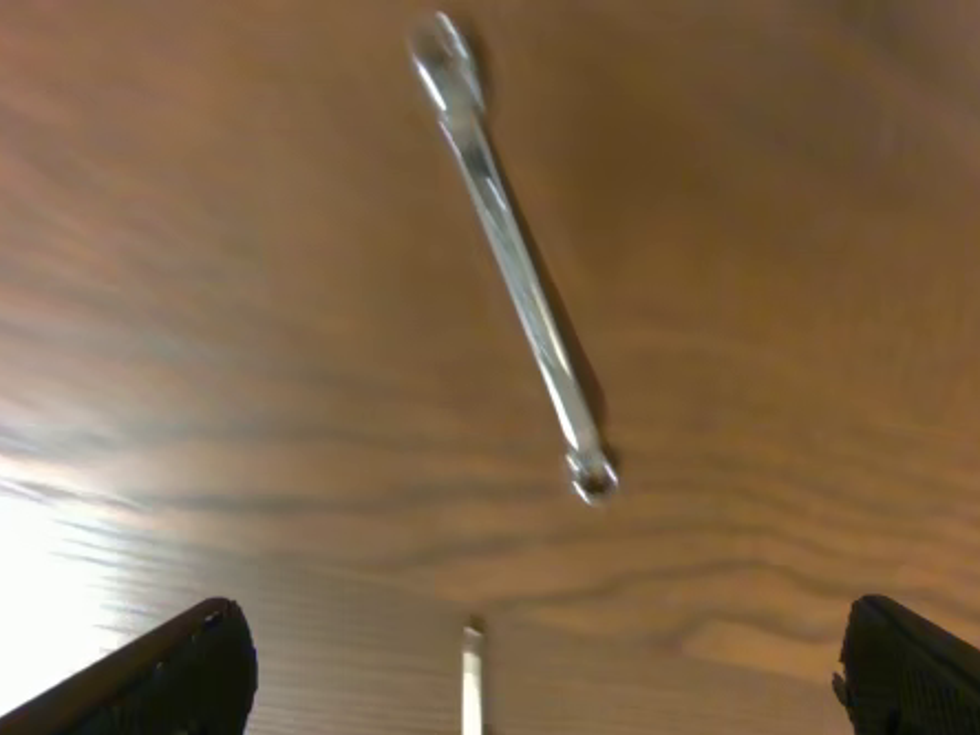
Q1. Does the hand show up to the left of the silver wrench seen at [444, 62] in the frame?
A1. No

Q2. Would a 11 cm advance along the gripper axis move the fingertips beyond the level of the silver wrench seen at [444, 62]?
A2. No

